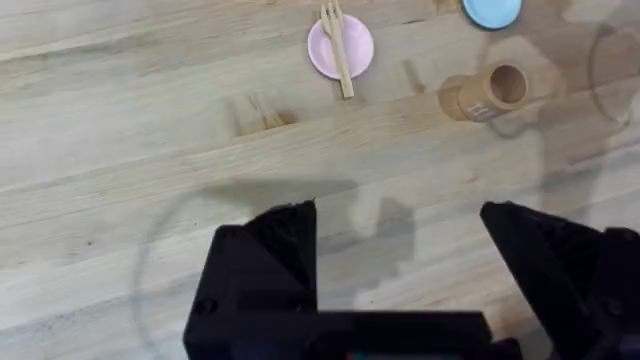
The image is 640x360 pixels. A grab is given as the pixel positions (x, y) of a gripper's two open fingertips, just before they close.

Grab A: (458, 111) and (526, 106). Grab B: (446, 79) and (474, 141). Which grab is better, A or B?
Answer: A

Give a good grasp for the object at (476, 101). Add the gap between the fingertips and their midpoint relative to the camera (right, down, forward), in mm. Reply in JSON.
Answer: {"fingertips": [[476, 64], [506, 123]], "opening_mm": 78, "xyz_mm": [206, -106, 432]}

